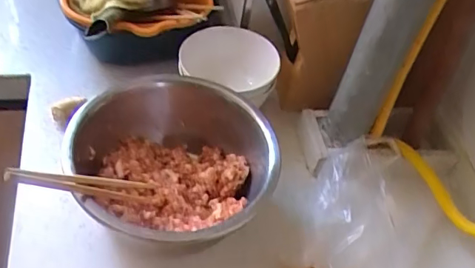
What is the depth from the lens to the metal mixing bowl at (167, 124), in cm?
54.1
